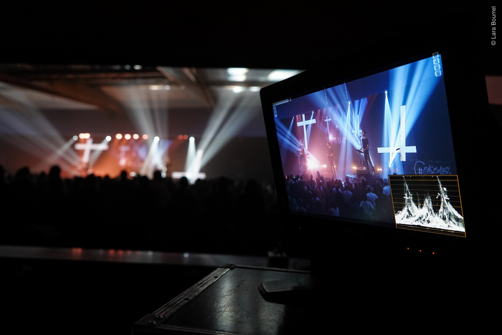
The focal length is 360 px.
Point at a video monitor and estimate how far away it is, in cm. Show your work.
Position in the image: (374, 150)
Endpoints: (276, 133), (455, 163)
Apparent span = √((455 - 276)² + (163 - 133)²) = 181 px
Real span ≈ 38.0 cm
Depth = focal length · real span / apparent span = 360 · 38.0 / 181 = 75.6 cm
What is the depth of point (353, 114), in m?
0.789
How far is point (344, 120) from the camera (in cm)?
81.4
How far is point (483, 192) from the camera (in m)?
0.585
